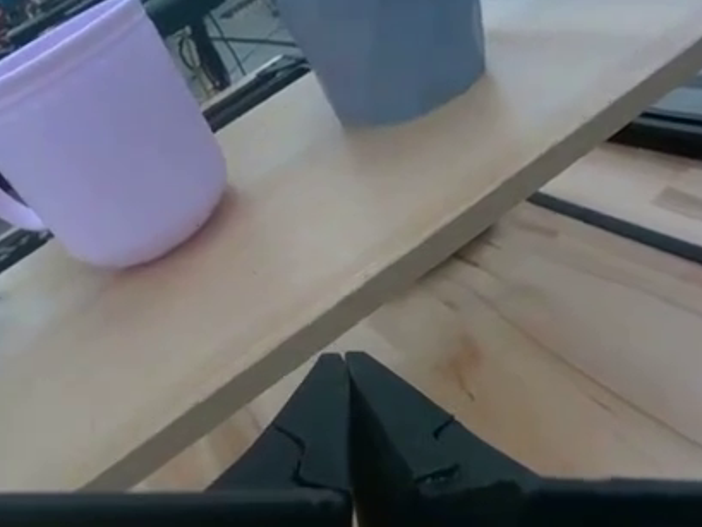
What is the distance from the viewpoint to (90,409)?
17.4 cm

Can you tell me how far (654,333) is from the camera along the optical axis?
0.30 m

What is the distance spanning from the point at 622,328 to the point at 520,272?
0.07m

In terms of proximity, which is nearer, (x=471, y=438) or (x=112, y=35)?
(x=471, y=438)

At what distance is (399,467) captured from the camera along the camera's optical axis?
0.07 meters

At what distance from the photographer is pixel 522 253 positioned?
1.242ft

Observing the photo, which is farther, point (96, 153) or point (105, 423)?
point (96, 153)

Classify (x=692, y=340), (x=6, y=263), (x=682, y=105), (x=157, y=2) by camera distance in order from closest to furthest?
(x=692, y=340) < (x=682, y=105) < (x=6, y=263) < (x=157, y=2)

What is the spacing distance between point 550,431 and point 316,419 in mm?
232

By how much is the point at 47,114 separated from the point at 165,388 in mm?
105

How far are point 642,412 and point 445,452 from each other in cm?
24.0

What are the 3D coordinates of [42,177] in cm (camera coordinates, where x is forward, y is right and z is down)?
(20.0, -11.8, -3.3)

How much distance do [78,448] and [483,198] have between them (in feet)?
0.49

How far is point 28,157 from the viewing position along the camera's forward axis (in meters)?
0.19

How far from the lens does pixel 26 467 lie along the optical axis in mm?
162

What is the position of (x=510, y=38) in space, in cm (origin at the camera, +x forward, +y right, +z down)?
(27.1, 7.3, -10.4)

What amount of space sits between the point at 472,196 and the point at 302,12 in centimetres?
10.4

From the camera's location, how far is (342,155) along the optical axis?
9.61 inches

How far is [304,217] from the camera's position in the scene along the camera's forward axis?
0.711 ft

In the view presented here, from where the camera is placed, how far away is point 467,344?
1.100 feet

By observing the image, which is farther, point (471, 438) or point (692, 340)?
point (692, 340)

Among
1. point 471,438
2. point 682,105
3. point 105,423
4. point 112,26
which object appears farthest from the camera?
point 682,105

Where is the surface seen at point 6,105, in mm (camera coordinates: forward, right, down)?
(180, -119, -55)
